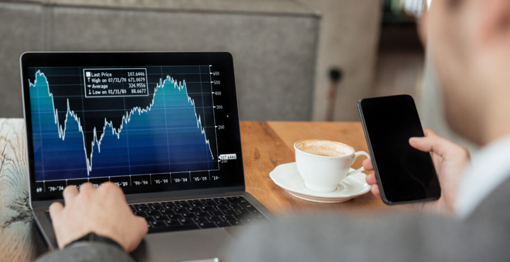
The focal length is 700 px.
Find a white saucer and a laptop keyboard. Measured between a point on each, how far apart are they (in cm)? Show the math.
White saucer: pixel (302, 192), depth: about 101.1 cm
Laptop keyboard: pixel (198, 213), depth: about 93.0 cm
Gap in the image plane: about 14.6 cm
Depth gap = 101.1 - 93.0 = 8.1 cm
Distance = sqrt(gap in the image plane^2 + depth gap^2) = sqrt(14.6^2 + 8.1^2) = 16.7 cm
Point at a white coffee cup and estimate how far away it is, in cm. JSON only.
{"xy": [325, 163], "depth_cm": 100.7}
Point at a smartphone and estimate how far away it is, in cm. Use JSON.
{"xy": [397, 151], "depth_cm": 100.1}
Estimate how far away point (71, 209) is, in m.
0.832
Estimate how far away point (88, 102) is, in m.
0.983
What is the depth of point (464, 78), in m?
0.604
